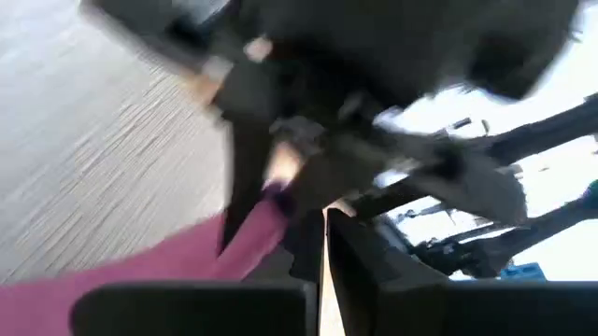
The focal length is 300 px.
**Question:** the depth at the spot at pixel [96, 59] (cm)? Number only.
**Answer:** 29.1

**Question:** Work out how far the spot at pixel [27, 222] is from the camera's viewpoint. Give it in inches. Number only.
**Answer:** 7.9

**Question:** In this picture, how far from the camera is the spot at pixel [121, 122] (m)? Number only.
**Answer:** 0.283

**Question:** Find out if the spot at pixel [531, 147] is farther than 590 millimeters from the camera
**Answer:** No.

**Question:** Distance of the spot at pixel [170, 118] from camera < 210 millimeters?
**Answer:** No.

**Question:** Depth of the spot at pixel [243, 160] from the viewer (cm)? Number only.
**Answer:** 12.1

